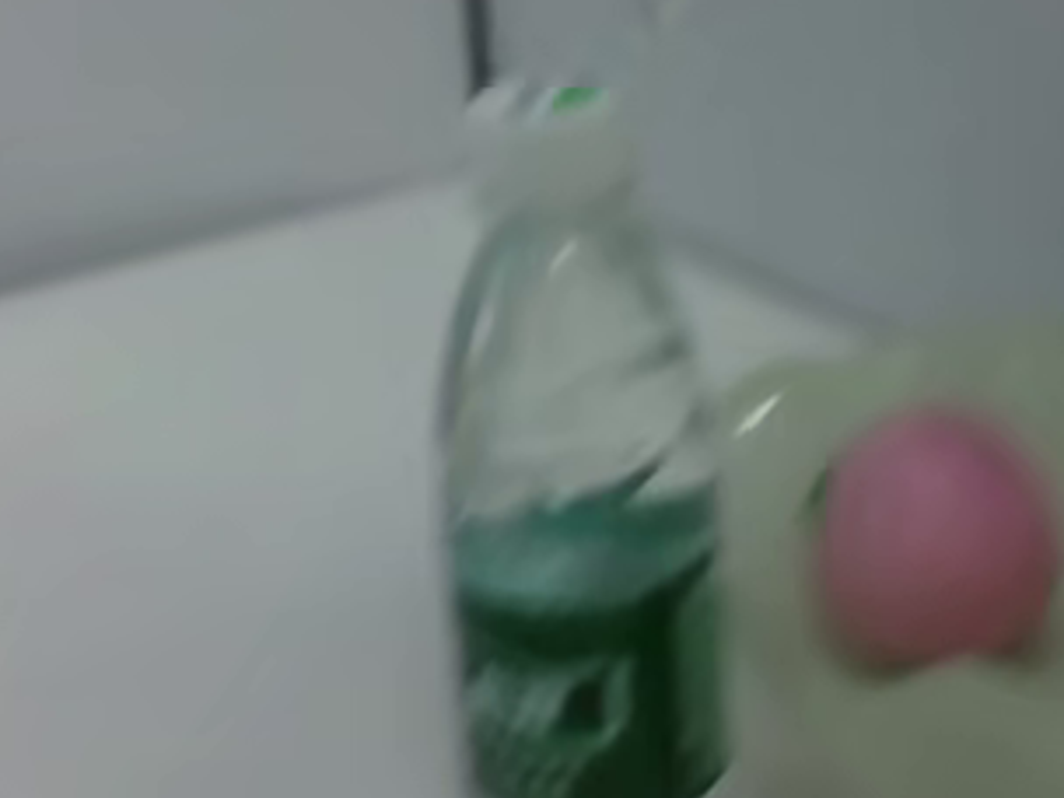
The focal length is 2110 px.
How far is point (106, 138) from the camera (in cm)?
92.1
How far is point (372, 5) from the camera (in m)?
0.954
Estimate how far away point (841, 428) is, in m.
0.599
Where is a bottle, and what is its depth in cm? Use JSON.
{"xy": [575, 414], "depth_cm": 43.2}
